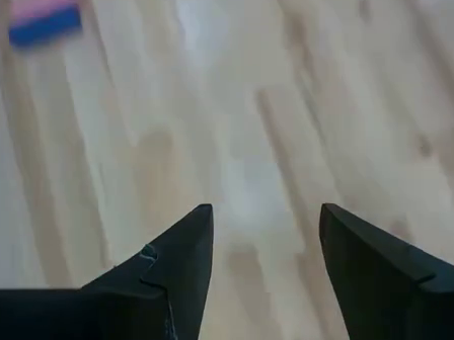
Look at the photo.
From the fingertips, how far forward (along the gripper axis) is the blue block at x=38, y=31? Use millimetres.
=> Along the gripper's pointing direction, the blue block at x=38, y=31 lies ahead of the fingertips by 274 mm.
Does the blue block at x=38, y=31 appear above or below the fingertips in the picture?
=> The blue block at x=38, y=31 appears above the fingertips in the picture.
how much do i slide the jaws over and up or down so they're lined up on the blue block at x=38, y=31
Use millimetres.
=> Aiming the tool tip at the blue block at x=38, y=31 without moving forward requires 226 mm left and 66 mm up.
